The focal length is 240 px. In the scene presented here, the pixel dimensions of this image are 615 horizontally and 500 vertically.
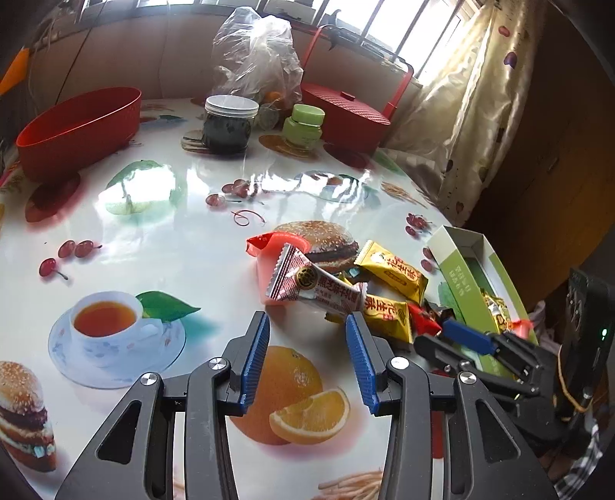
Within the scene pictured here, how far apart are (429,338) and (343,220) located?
0.508 feet

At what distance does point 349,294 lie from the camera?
0.506 feet

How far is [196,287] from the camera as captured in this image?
0.499 feet

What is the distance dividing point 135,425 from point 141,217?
17.5 centimetres

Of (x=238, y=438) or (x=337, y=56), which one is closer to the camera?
(x=238, y=438)

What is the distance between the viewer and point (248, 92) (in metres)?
0.290

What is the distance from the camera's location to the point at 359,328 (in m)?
0.103

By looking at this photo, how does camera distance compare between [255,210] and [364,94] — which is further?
[364,94]

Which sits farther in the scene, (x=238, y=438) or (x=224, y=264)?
(x=224, y=264)

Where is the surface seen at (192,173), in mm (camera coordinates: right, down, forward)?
(-121, -91, 222)

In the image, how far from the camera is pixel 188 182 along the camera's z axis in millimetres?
211

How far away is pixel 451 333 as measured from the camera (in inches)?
6.92

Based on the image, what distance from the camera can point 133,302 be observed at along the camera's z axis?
0.126 metres

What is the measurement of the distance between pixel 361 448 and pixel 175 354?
136 mm

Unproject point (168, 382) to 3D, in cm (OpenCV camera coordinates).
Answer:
(-5.0, 4.6, 6.8)

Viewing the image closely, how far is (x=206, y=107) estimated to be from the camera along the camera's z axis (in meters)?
0.228

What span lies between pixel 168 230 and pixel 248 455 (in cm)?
17.4

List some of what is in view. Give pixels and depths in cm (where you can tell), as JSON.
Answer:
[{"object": "plastic bag", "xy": [257, 58], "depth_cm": 25.7}, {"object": "red tub", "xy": [77, 131]}, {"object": "pink jelly cup", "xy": [276, 250], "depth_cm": 14.7}, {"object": "red lidded basket", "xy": [346, 112], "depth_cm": 35.1}, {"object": "dark jar", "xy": [228, 123], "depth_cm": 24.6}, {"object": "green jar", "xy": [303, 125], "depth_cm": 30.7}]
